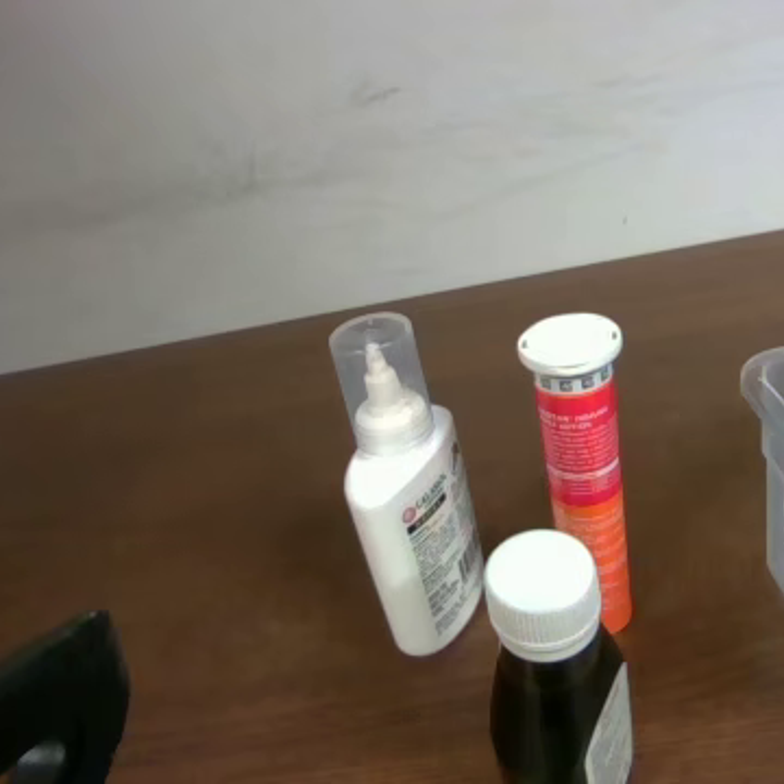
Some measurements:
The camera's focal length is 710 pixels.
Q: After a 90-degree clockwise rotation of the image, is the white cap at pixel column 541, row 567 positioned above or below the white bottle at pixel column 406, row 478?
A: below
Q: If each half of the frame held a separate inventory, which half's inventory, left or right, would be missing the dark bottle at pixel column 560, row 700?
A: left
Q: From the camera's angle, does the dark bottle at pixel column 560, row 700 head right if it's pushed at the white bottle at pixel column 406, row 478?
A: no
Q: Which of the image's two halves, left or right, should you print if you want the white cap at pixel column 541, row 567 in the print?
A: right
